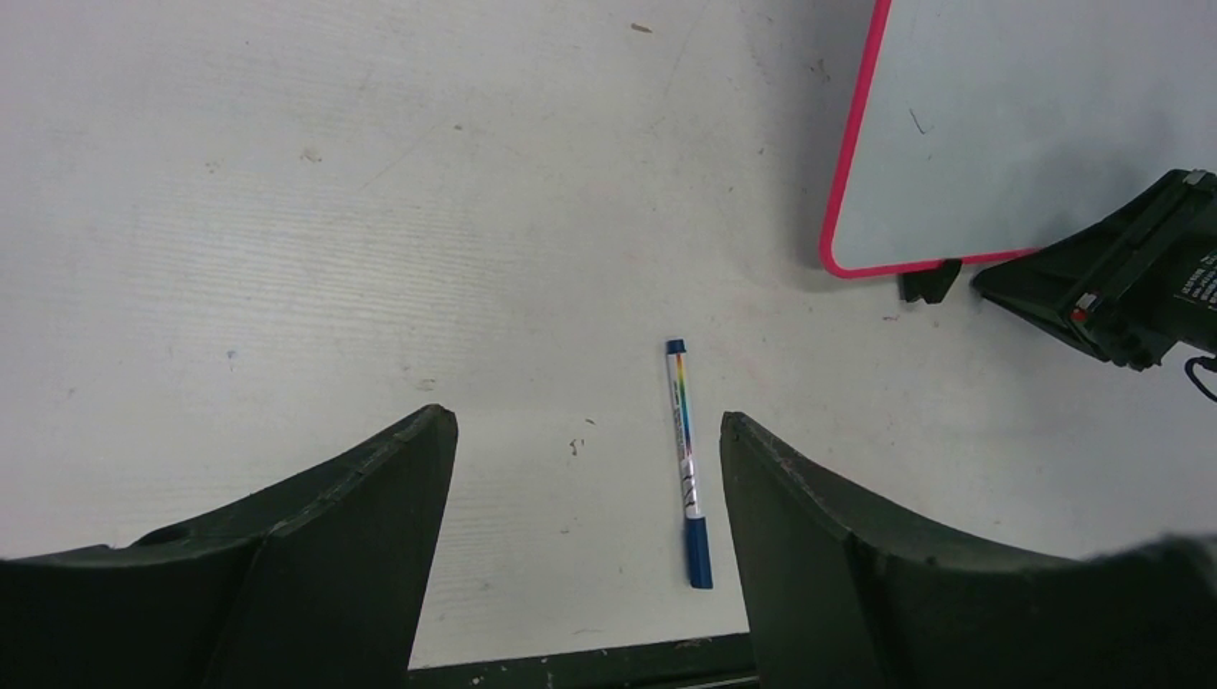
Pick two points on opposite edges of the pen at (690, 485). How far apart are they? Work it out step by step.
Real size ≈ 14.0 cm
Endpoints: (676, 339), (700, 589)
Size in pixels = √((700 − 676)² + (589 − 339)²) = 251 px
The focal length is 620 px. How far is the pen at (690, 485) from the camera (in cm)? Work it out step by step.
Distance from the camera = focal length × real size ÷ size in pixels = 620 × 14.0 ÷ 251 = 34.6 cm
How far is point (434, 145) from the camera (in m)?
0.309
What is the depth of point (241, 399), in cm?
27.7
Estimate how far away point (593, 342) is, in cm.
33.6
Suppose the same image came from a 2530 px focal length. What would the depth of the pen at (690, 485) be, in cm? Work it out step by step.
Distance from the camera = focal length × real size ÷ size in pixels = 2530 × 14.0 ÷ 251 = 141.1 cm
